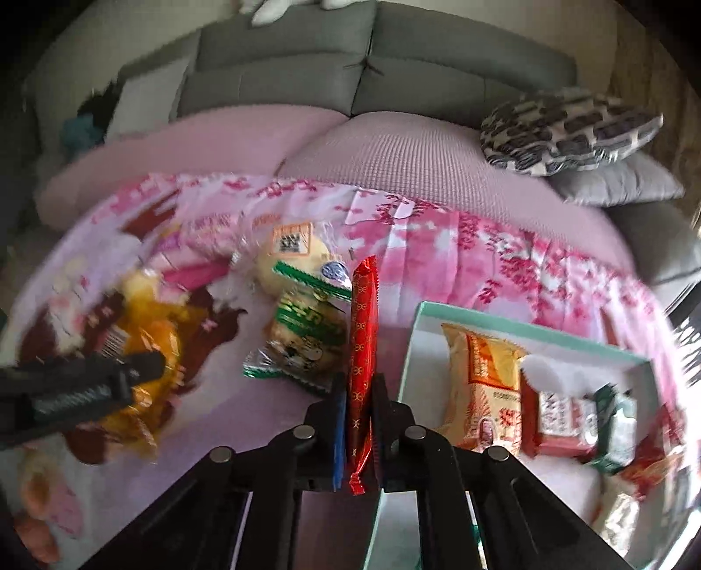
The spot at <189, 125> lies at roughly 23 in from the camera.
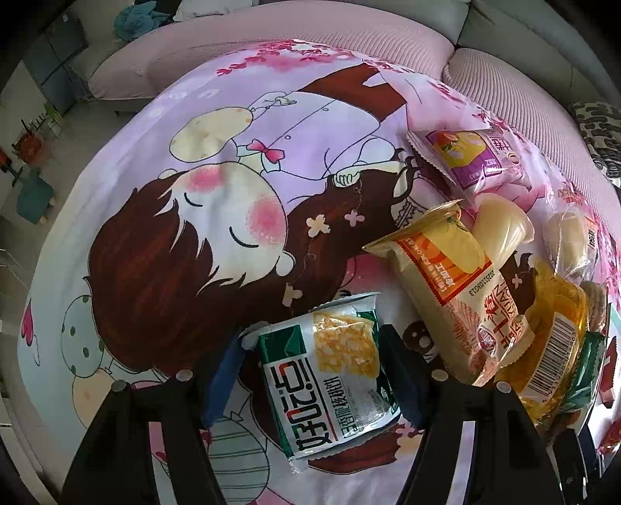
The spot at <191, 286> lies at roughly 5 in from the camera.
